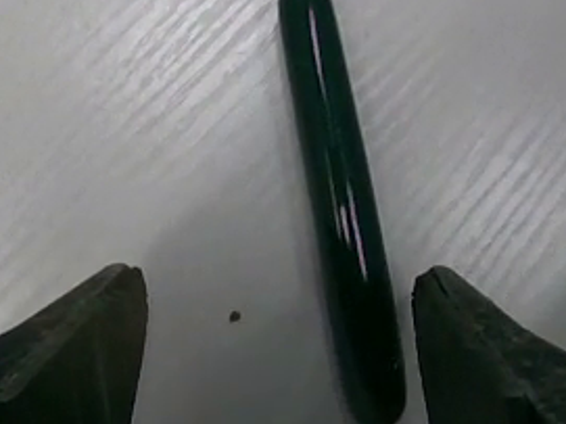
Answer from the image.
Question: How far is the spot at (237, 404) from where the picture was taken, in inches?
Answer: 6.2 inches

Question: How far is the spot at (49, 11) from where the picture was taken, in inches?
Answer: 6.2 inches

Question: How far is the spot at (358, 134) from where the picture was taken, in inches?
Answer: 5.9 inches

Question: How far is the spot at (49, 168) from where the picture was taken, in inches?
Answer: 6.2 inches

Question: How far is the spot at (245, 159) from where the picture was taken, in inches?
Answer: 6.2 inches

Question: How far is the spot at (347, 395) from where the picture was taken, in inches?
Answer: 6.0 inches

Question: How far away from the viewer does the spot at (253, 34) sit, in inches?
Answer: 6.3 inches

